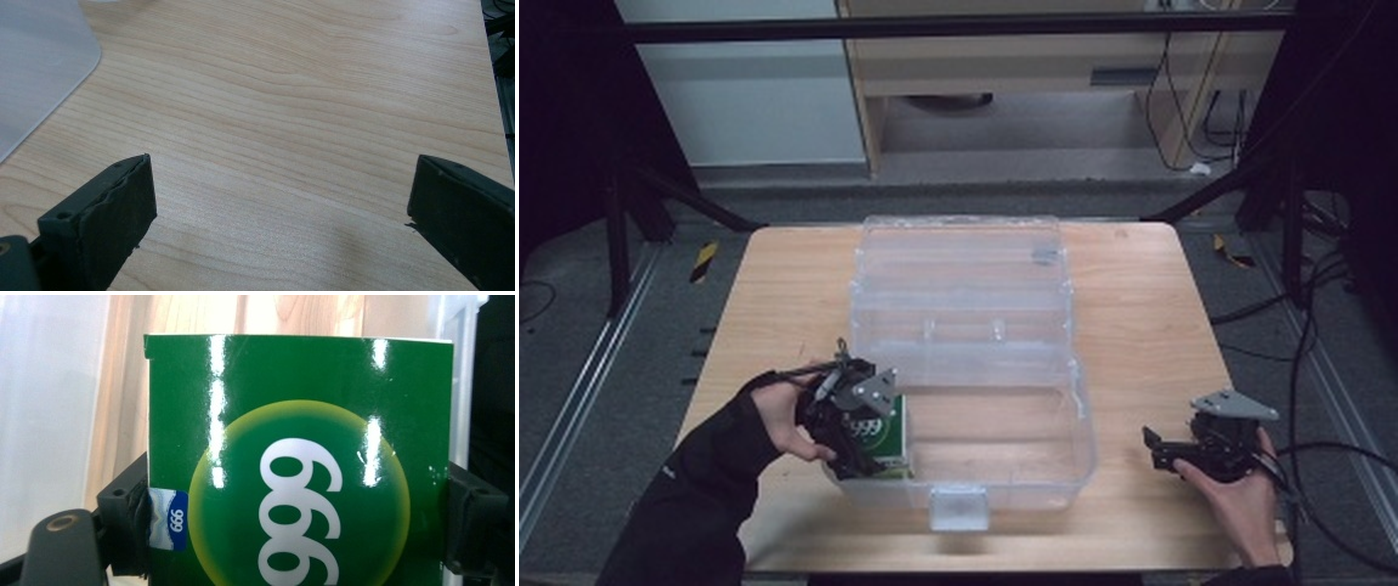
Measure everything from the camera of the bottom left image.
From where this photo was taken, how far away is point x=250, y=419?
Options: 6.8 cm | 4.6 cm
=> 6.8 cm
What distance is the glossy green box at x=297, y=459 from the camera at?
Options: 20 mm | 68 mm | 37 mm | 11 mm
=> 68 mm
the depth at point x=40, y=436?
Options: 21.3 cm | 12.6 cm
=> 21.3 cm
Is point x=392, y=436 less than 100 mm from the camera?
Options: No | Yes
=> Yes
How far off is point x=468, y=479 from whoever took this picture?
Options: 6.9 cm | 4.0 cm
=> 6.9 cm
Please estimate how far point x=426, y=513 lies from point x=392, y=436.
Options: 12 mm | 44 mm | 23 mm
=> 23 mm
